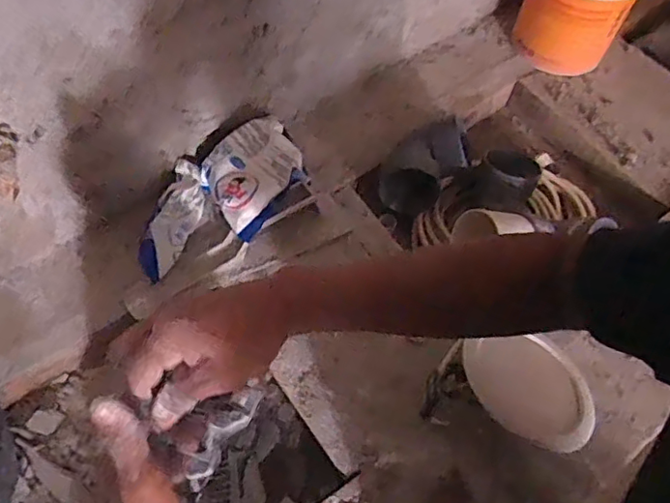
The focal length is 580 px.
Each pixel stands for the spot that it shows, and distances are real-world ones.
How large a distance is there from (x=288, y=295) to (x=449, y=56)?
2.116 ft

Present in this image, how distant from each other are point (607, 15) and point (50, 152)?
760 millimetres

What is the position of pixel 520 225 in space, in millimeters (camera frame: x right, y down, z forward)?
(217, -30, 673)

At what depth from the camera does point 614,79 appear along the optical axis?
911 millimetres

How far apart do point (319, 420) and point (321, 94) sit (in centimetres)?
43.9

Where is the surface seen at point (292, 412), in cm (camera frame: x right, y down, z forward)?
(-5.0, 18.9, 67.6)

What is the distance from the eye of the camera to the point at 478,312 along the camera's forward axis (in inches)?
17.81

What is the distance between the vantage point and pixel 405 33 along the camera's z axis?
2.802 feet

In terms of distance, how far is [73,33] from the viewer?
0.537 m

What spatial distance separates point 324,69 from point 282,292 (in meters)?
0.474

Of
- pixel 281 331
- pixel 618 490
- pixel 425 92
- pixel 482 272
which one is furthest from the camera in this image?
pixel 425 92

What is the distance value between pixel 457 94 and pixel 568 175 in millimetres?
206

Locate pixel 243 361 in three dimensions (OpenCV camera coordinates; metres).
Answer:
(-0.061, 0.073, 0.384)

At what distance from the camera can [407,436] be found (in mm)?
622

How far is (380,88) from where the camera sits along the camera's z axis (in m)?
0.867

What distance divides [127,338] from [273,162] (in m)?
0.375

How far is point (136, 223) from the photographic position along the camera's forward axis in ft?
2.468

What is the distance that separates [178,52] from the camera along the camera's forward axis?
0.620 metres

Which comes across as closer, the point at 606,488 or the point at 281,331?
the point at 281,331

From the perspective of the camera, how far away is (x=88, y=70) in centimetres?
57.1

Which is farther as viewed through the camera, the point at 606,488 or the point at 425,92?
the point at 425,92

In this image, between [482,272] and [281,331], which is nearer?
[281,331]

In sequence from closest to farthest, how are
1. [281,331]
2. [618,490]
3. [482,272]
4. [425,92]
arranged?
[281,331]
[482,272]
[618,490]
[425,92]
